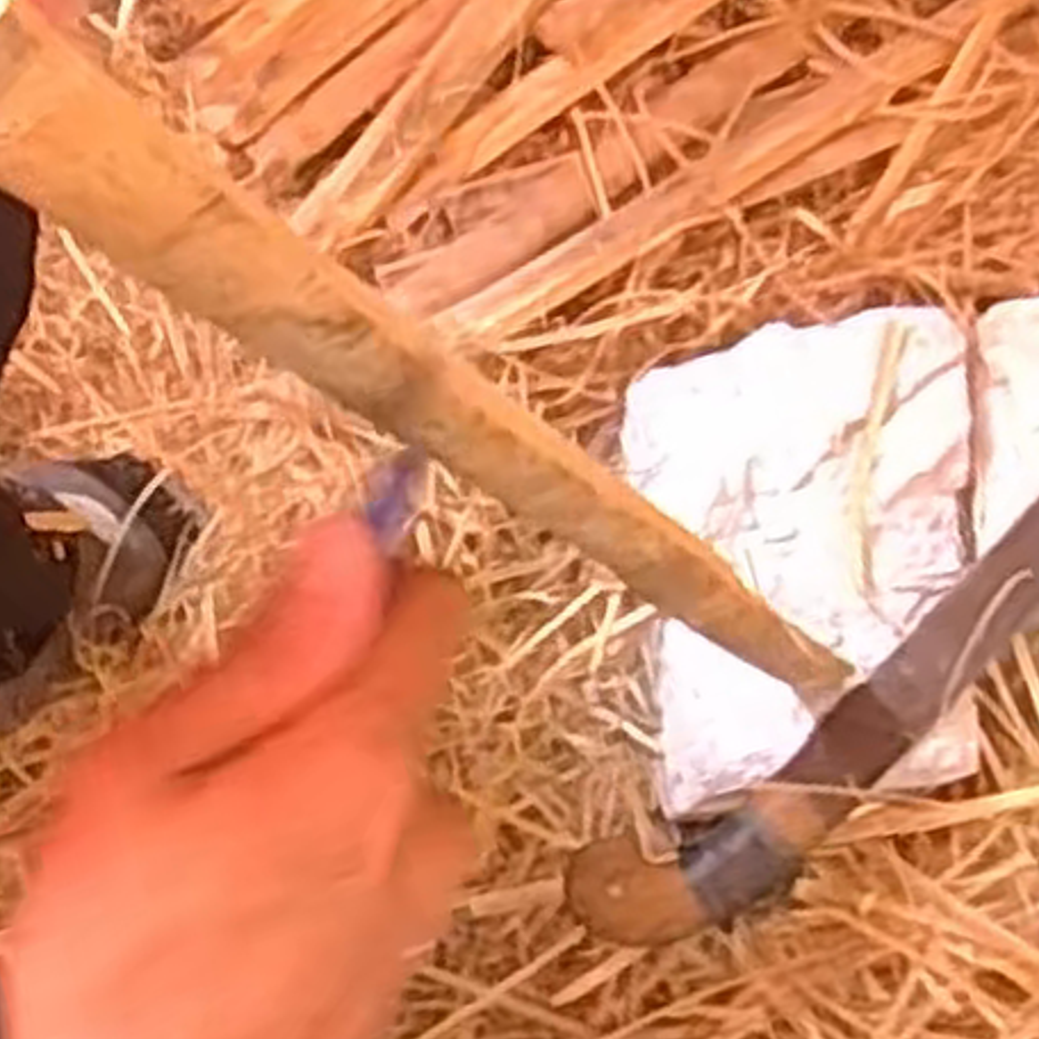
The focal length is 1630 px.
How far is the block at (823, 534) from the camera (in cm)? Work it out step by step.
Opposite edges: (887, 307), (890, 793)
True size ≈ 20.7 cm
Apparent size = √((890 - 887)² + (793 - 307)²) = 486 px
Distance from the camera = focal length × true size / apparent size = 1630 × 20.7 / 486 = 69.4 cm
